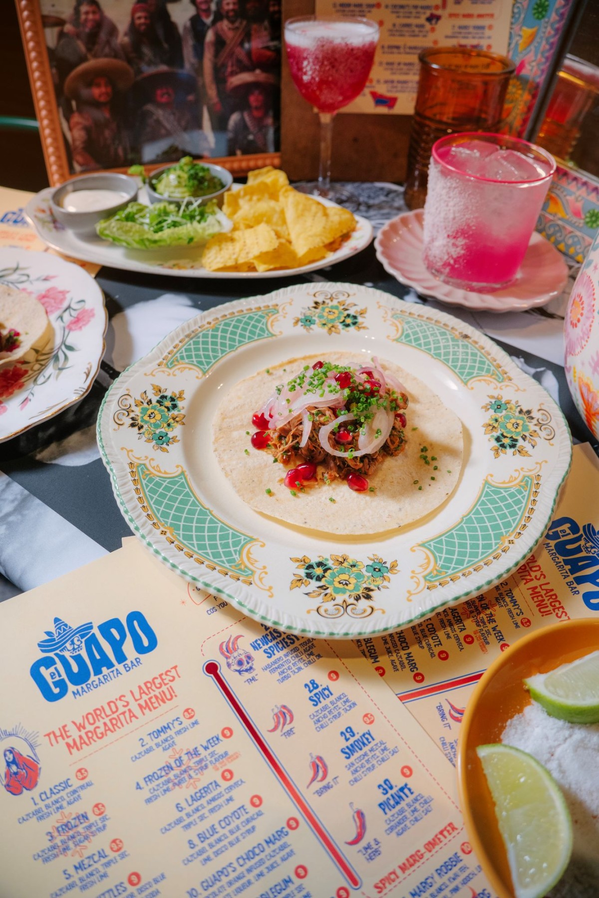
Question: Actual length of the pink scalloped saucer, please. A rough figure will do. Spell it out.
Answer: fourteen centimetres

Question: Test: the pink drink in tumbler at [482, 208] width greater than 20 centimetres? True or false?
Answer: false

Question: Estimate how far the pink scalloped saucer at [507, 299] lies from the pink drink in tumbler at [482, 208] in the physical scene. A rough figure will do. Spell it out.
Answer: seven centimetres

Question: Exceeds 11 centimetres in width: the amber glass tumbler at [453, 104]? True or false?
Answer: false

Question: Looking at this picture, how long is the pink drink in tumbler at [482, 208]? A rough figure will do. Spell it out.
Answer: eleven centimetres

Question: Roughly how long would you say the amber glass tumbler at [453, 104] is? A rough figure will do. Spell it out.
Answer: fourteen centimetres

